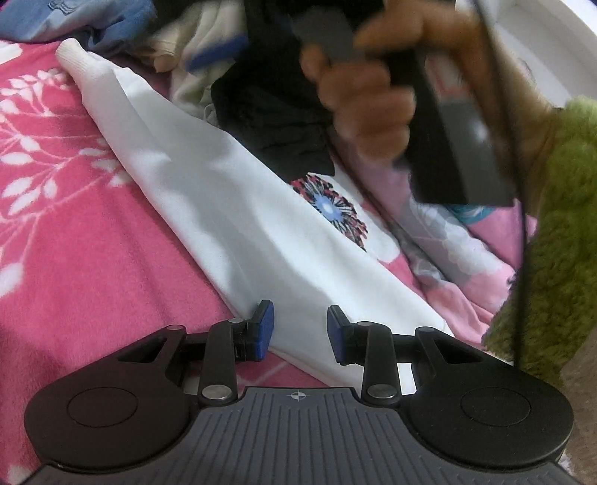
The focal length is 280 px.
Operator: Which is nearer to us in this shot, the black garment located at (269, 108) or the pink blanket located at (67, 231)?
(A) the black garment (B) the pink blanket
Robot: (B) the pink blanket
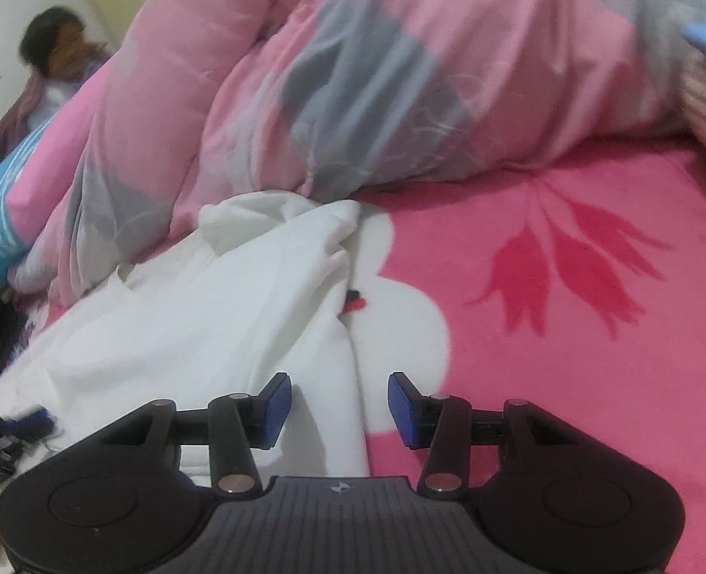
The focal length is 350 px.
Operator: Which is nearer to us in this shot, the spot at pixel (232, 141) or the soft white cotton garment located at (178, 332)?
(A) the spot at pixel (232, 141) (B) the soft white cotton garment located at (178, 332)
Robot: (B) the soft white cotton garment located at (178, 332)
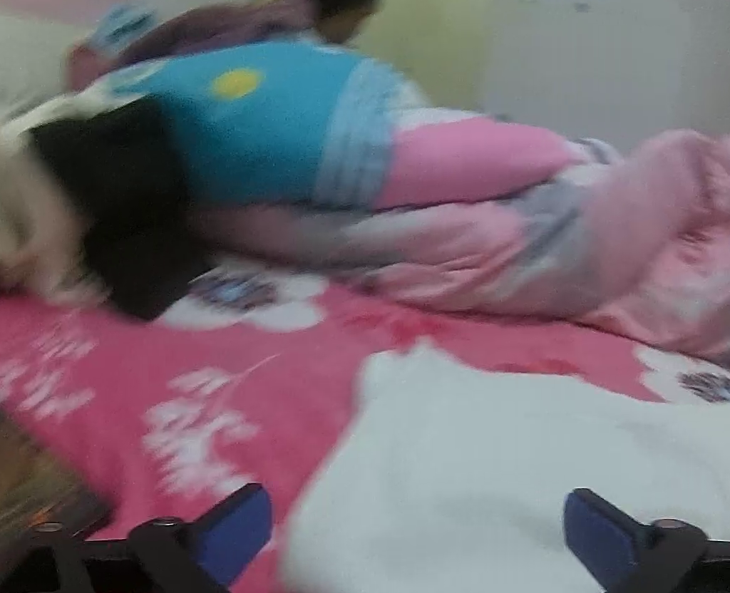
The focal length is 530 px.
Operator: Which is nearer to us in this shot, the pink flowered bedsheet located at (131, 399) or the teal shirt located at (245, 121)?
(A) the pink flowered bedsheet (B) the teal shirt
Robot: (A) the pink flowered bedsheet
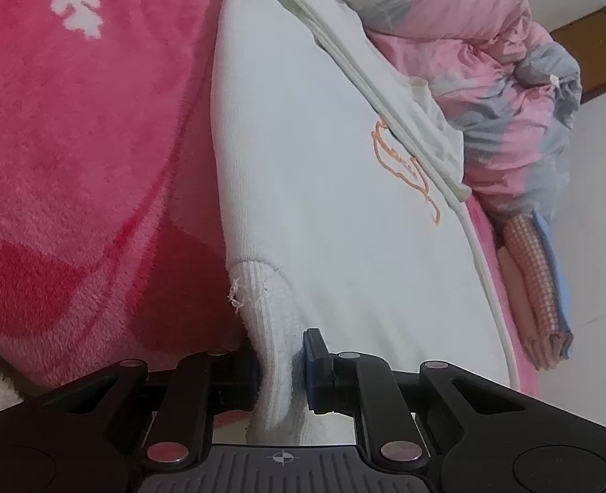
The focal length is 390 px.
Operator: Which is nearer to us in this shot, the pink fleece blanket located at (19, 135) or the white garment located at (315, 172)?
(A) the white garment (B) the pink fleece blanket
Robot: (B) the pink fleece blanket
